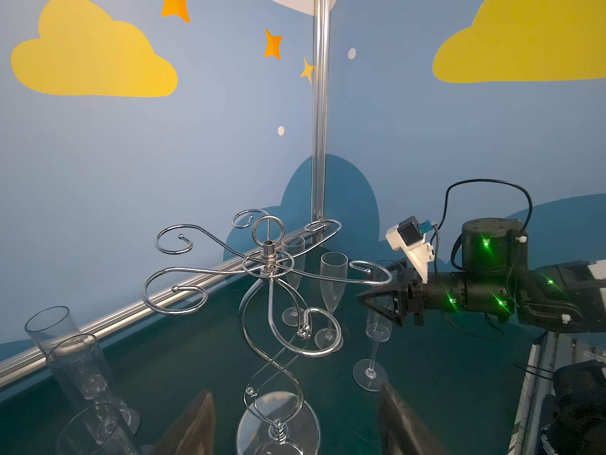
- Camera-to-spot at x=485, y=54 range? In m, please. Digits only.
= 0.598
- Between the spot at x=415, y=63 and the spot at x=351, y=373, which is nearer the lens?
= spot at x=351, y=373
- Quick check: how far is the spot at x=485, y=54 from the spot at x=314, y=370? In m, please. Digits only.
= 0.723
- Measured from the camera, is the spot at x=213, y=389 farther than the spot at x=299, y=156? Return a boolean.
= False
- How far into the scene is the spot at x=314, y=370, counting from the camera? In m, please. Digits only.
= 0.512
